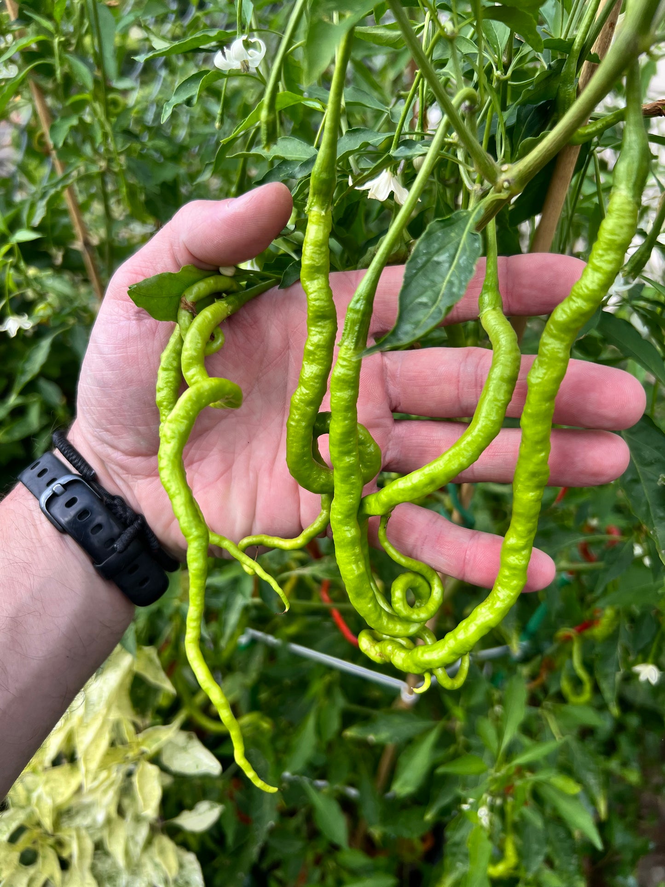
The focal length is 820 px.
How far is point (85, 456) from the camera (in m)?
0.29
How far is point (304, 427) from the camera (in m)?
0.19
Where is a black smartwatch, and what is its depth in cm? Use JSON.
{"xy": [100, 524], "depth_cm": 27.3}
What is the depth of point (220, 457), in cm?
27.7
